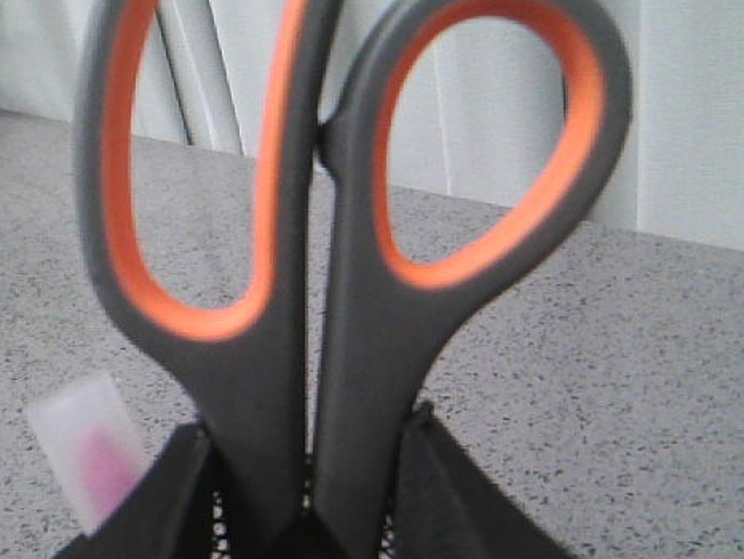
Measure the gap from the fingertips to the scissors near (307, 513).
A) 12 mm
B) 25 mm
A
